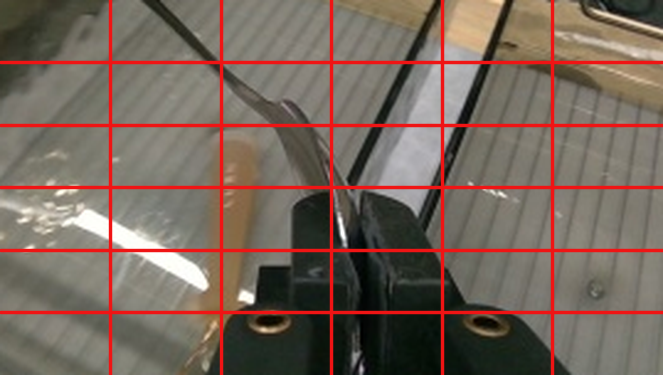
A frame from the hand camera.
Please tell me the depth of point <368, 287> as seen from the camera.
8.5 cm
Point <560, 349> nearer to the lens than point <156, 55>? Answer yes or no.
yes
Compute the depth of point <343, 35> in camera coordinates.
29.2 cm
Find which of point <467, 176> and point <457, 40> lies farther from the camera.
point <457, 40>
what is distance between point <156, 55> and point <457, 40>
15.9 cm
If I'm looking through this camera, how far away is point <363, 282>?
8.8 cm
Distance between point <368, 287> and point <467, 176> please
17.1 cm
